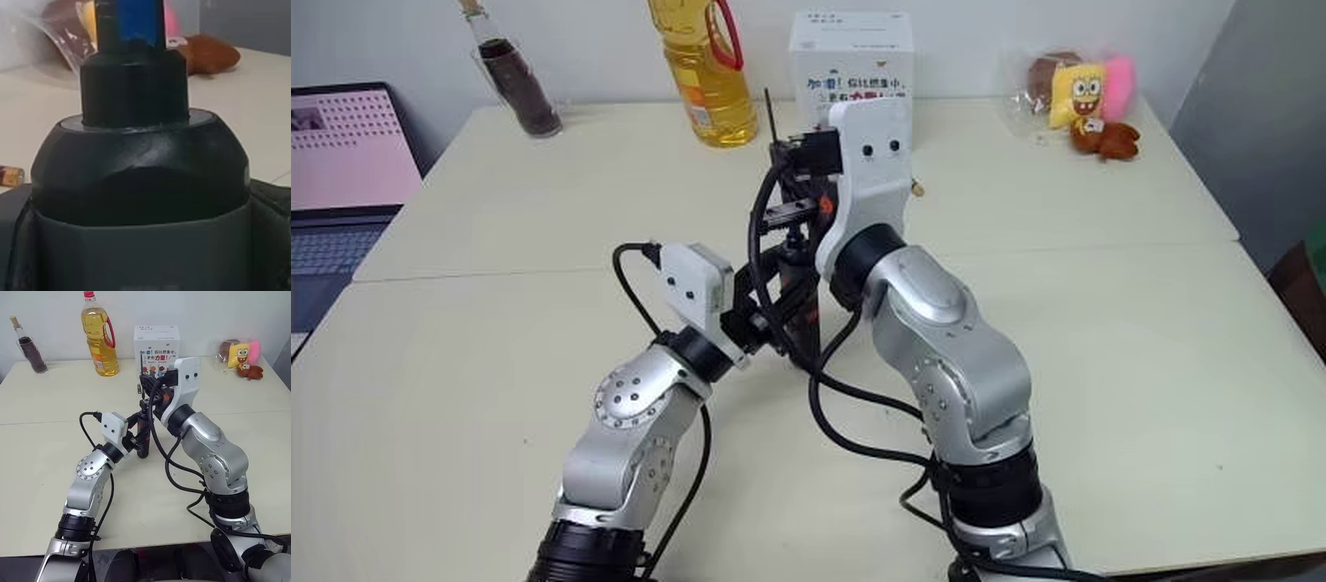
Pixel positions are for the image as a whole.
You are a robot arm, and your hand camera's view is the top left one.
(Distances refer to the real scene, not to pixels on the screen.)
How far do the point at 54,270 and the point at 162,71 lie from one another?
33 mm

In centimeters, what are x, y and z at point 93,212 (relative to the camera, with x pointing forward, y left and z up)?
(7.9, 0.7, -0.9)

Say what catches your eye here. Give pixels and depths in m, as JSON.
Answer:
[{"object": "electric screwdriver", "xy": [143, 290], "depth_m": 0.079}]

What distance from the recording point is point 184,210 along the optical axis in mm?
79

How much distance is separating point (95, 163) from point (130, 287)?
0.02m

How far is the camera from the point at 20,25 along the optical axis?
26.52 inches

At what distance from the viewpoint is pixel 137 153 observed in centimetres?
7.8

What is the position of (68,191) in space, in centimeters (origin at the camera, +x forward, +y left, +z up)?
(8.0, 1.1, -0.6)

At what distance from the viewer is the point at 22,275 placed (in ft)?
0.24

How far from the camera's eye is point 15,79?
0.66 meters

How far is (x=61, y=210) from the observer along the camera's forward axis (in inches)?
3.18

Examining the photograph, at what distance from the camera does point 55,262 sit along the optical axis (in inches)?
3.25

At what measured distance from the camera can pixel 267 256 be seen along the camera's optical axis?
8.2cm

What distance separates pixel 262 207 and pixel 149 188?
1.8cm
